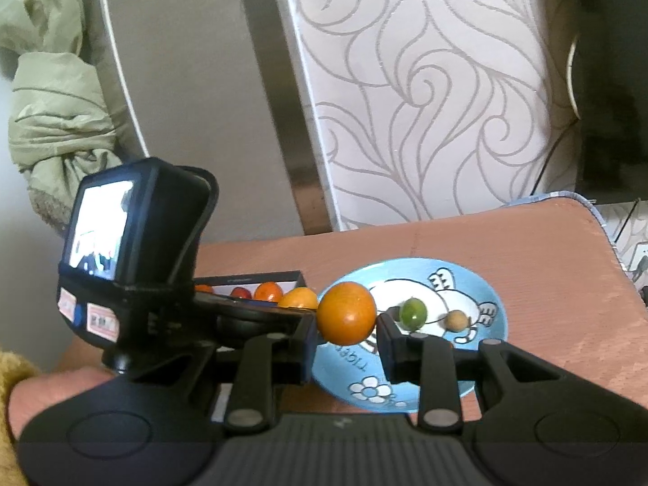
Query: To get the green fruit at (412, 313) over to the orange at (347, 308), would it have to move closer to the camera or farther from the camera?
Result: Closer
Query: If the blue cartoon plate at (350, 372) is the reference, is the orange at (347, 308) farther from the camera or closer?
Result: Closer
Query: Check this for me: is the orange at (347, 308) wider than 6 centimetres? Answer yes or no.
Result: No
